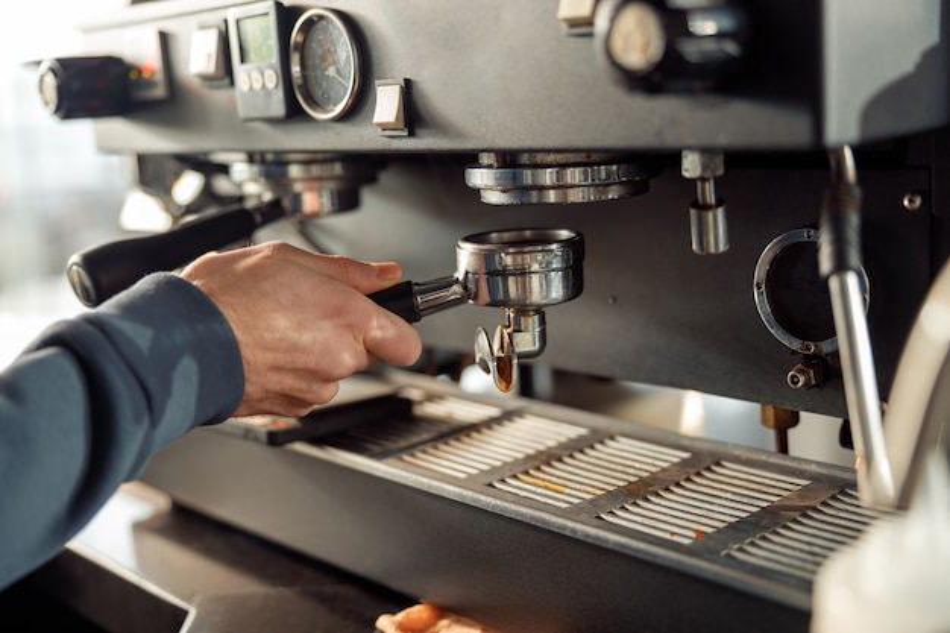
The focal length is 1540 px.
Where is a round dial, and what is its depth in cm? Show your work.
Pixel: (324, 64)
Opposite edges: (317, 9), (330, 120)
Apparent size = sqrt((330 - 317)^2 + (120 - 9)^2) = 112 px
Actual size: about 6.7 cm
Distance = focal length * actual size / apparent size = 1540 * 6.7 / 112 = 92.1 cm
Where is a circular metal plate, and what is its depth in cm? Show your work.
Pixel: (797, 293)
Opposite edges: (780, 236), (814, 354)
Apparent size = sqrt((814 - 780)^2 + (354 - 236)^2) = 123 px
Actual size: about 7.3 cm
Distance = focal length * actual size / apparent size = 1540 * 7.3 / 123 = 91.4 cm
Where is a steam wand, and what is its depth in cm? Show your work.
Pixel: (855, 328)
Opposite edges: (833, 149), (876, 504)
Apparent size = sqrt((876 - 833)^2 + (504 - 149)^2) = 358 px
Actual size: about 17.2 cm
Distance = focal length * actual size / apparent size = 1540 * 17.2 / 358 = 74.0 cm
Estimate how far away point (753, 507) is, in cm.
88.5
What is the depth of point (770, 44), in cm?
72.5
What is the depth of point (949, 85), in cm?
79.9
